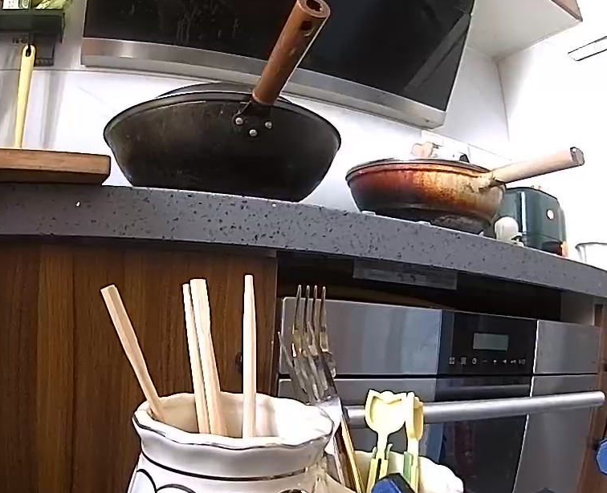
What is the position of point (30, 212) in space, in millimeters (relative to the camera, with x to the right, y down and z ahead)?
(-209, -33, 345)

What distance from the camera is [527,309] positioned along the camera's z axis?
0.72m

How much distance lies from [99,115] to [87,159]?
2.242 ft

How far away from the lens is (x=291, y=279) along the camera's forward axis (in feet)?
1.70

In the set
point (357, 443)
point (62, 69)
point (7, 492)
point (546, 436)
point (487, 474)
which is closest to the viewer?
point (7, 492)

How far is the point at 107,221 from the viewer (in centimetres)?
37.2

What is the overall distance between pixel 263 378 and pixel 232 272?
0.10 meters

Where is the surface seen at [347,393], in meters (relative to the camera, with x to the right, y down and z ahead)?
(0.048, 0.146, 0.486)

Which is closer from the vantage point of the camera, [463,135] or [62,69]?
[62,69]

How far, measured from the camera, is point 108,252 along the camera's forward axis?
39.6cm

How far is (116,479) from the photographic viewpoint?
37.7 cm

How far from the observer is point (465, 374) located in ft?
1.84

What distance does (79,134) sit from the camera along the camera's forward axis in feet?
3.02

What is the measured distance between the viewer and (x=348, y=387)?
48.7cm

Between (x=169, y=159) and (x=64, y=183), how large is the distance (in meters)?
0.28

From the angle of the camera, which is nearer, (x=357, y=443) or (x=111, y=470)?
(x=111, y=470)

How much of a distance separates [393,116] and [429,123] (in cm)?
10.7

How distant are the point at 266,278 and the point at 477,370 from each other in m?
0.30

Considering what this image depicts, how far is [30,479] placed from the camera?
0.34 metres

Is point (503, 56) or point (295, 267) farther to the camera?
point (503, 56)

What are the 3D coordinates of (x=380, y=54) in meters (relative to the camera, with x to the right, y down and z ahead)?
(0.204, -0.459, 1.122)

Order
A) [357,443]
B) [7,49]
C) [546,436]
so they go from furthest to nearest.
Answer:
[7,49] > [546,436] > [357,443]

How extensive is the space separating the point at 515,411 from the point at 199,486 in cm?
49.4
